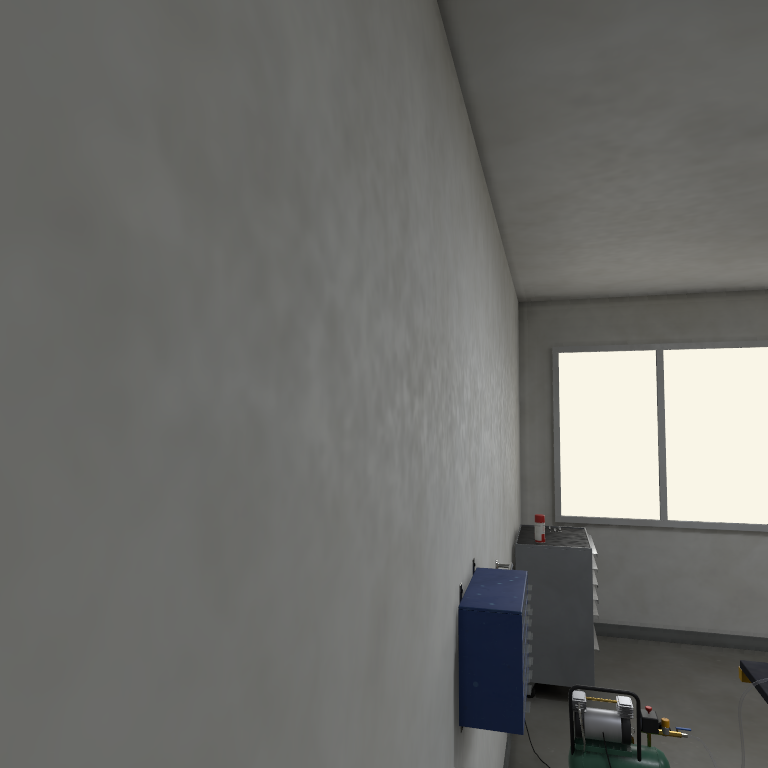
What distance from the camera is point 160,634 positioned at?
1.193 ft

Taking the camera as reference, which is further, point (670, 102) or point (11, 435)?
point (670, 102)

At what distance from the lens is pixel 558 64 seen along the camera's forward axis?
63.25 inches

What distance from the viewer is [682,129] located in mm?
1976

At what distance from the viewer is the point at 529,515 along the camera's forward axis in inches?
194.25

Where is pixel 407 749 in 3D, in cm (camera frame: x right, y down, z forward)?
(3.9, 60.8, 97.5)

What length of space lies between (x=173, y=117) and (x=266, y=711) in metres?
0.468

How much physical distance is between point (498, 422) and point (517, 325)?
217.6 cm

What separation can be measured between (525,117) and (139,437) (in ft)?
6.183

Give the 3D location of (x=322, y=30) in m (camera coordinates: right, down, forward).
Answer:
(-0.068, -0.390, 0.648)

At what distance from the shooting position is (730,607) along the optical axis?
14.768ft

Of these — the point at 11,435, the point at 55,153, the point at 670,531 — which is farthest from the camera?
the point at 670,531

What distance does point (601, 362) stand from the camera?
482.7 cm

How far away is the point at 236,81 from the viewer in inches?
18.28

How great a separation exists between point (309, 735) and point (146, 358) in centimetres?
43.7

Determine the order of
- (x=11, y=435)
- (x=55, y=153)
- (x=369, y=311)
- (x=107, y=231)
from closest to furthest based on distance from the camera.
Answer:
1. (x=11, y=435)
2. (x=55, y=153)
3. (x=107, y=231)
4. (x=369, y=311)

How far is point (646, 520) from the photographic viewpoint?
4.644 meters

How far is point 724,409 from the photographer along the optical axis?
456.7 centimetres

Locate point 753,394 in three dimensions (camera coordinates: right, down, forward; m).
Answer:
(2.847, 0.081, 4.518)

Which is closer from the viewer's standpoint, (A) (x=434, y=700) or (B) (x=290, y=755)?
(B) (x=290, y=755)

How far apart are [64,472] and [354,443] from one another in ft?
1.499

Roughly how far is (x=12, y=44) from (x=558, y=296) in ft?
15.877

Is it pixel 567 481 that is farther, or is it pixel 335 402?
pixel 567 481
